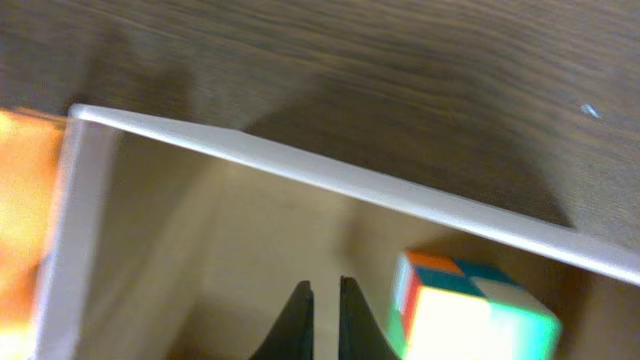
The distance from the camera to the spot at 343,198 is 17.3 centimeters.
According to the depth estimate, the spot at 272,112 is 17.7 centimeters from the camera.
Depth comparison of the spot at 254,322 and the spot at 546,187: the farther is the spot at 254,322.
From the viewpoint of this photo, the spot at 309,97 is 17.4 centimeters away.
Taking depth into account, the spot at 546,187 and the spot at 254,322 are 17.3 centimeters apart.
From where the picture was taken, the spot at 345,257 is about 17.7 centimeters away.
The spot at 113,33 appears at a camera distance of 18.6 centimeters.
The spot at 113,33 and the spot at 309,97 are 12.1 centimeters apart.
